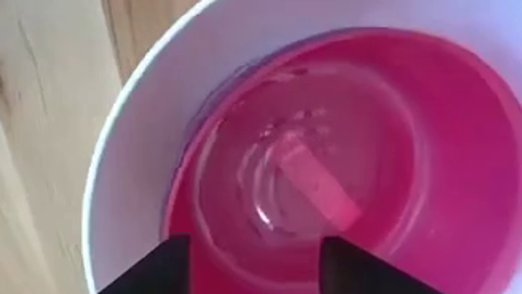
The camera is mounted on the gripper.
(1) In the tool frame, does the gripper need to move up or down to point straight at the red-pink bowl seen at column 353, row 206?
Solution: Move the gripper down.
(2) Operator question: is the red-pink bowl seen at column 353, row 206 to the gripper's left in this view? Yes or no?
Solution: No
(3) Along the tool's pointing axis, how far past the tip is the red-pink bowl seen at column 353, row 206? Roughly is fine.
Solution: 9 cm along the approach axis.
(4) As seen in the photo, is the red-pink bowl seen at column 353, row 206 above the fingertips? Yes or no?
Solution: Yes.
